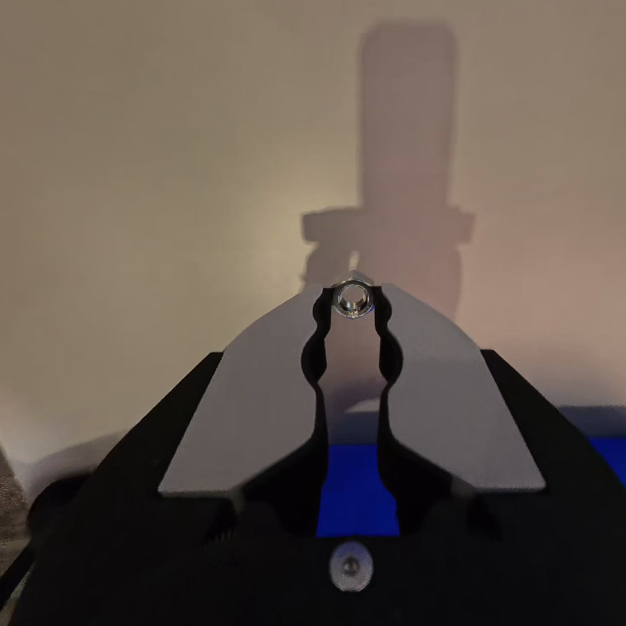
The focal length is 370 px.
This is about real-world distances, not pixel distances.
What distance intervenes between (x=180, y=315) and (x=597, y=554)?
0.789ft

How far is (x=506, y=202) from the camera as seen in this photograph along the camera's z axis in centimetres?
20.7

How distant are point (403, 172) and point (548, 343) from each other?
0.499 feet

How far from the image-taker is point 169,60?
202 mm

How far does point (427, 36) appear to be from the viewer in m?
0.183

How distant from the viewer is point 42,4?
0.199m

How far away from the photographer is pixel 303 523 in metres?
0.208

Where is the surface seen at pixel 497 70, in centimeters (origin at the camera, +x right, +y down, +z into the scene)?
(10.0, -13.0, 18.4)

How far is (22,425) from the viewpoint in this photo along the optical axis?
0.960 ft

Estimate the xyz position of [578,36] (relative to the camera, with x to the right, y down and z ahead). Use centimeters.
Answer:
(14.0, -14.5, 17.5)

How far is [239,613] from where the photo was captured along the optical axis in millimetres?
48

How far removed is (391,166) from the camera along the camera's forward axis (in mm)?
207

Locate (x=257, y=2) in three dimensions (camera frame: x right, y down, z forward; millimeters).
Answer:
(-25, -156, 188)

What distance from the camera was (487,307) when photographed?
23.0 centimetres

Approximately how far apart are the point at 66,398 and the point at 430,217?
276 mm
